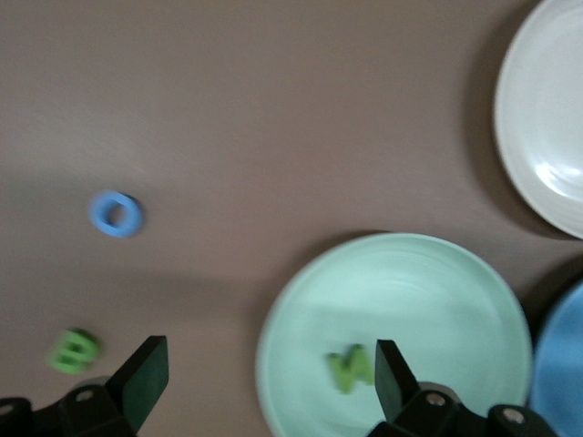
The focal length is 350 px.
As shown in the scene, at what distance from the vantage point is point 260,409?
27.6cm

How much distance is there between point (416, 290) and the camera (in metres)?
0.27

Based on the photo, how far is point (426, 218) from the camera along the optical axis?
10.73 inches

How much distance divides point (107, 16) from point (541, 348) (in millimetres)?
407

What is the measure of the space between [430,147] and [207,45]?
18.3 centimetres

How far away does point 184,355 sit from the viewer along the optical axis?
271 mm

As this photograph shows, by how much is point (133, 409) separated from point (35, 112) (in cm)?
23.9

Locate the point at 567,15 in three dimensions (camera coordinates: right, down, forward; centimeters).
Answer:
(19.8, -15.0, 25.6)

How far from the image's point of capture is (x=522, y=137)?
26.4 cm

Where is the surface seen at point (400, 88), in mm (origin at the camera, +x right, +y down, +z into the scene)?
(80, -101, 266)

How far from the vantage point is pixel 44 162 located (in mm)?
257

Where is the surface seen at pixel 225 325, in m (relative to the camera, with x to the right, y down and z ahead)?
(-0.053, 0.079, 0.271)

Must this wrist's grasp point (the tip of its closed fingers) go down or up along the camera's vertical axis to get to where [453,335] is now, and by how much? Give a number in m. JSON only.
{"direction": "down", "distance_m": 0.026}

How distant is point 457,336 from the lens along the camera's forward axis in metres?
0.27

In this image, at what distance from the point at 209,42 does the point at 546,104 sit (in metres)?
0.26

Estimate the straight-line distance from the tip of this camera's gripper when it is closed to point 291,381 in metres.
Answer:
0.12

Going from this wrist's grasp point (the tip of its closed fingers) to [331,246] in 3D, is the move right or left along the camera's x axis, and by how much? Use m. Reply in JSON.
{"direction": "right", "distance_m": 0.038}

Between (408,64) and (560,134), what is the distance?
0.422 feet

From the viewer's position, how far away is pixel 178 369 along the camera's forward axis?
271 millimetres

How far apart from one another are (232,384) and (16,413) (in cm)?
19.1

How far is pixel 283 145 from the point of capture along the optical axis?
0.867 ft

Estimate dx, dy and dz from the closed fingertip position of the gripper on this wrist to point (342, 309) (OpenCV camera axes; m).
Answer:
(0.047, 0.004, 0.105)
